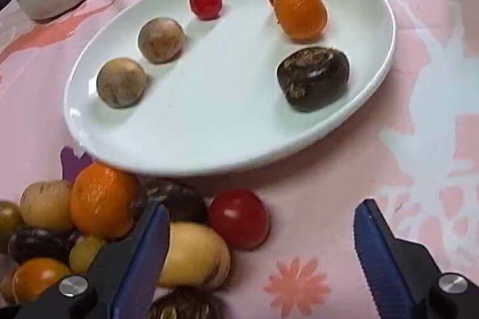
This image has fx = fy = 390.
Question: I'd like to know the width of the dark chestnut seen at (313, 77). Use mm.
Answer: Approx. 45 millimetres.

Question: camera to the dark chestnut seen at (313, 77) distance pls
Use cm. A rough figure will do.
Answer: Approx. 24 centimetres.

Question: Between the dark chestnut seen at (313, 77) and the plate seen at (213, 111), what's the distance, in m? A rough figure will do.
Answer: Approx. 0.08 metres.

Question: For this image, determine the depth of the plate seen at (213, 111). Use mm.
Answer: Approx. 273 millimetres.

